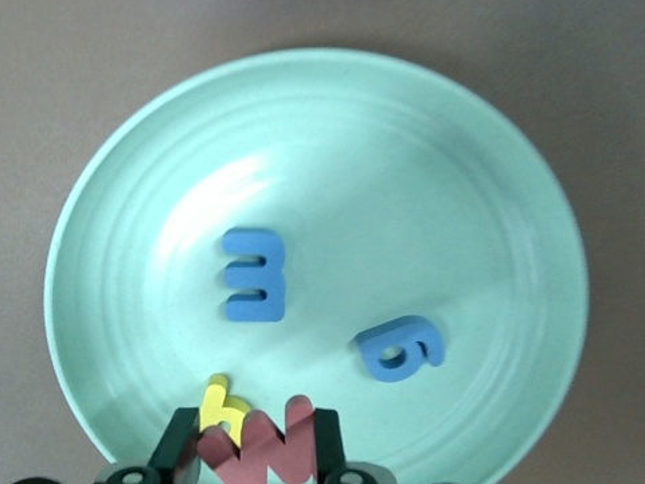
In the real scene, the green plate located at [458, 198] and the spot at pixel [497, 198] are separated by 1.4 centimetres, point to point.
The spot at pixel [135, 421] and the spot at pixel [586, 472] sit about 20.8 centimetres from each other.
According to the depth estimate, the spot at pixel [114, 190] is 18.5 centimetres from the camera.
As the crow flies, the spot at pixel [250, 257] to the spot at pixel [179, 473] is 9.4 centimetres.
